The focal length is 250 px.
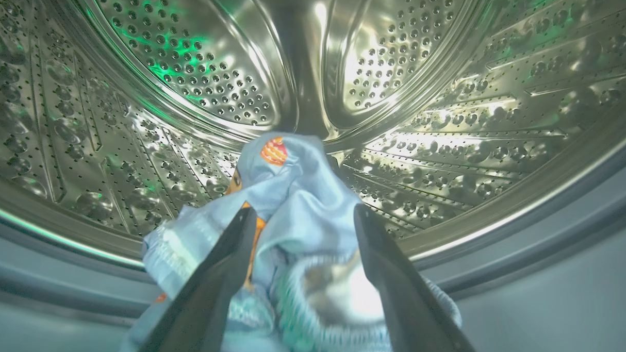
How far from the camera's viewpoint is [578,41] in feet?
0.709

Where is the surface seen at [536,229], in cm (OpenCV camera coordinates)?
(11.7, 2.8, 13.3)

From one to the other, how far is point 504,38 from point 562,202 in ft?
0.776

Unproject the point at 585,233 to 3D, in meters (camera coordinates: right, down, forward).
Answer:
(0.129, 0.027, 0.118)

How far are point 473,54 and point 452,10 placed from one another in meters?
0.059

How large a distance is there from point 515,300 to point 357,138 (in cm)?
29.3

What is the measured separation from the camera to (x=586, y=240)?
11.7cm

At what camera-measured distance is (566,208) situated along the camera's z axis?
128 mm

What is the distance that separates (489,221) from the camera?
15.3cm

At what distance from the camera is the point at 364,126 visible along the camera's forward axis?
0.387 metres

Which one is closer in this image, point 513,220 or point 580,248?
point 580,248

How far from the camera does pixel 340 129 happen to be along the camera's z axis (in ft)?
1.268

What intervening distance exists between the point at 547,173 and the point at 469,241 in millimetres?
58

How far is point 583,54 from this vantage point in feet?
0.698

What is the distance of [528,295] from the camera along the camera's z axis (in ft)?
0.402

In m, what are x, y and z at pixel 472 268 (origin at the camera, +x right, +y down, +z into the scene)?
(0.089, 0.051, 0.144)

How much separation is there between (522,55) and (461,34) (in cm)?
7.6

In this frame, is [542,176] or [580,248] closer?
[580,248]

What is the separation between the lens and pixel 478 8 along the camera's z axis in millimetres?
284

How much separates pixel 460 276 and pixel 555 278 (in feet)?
0.139
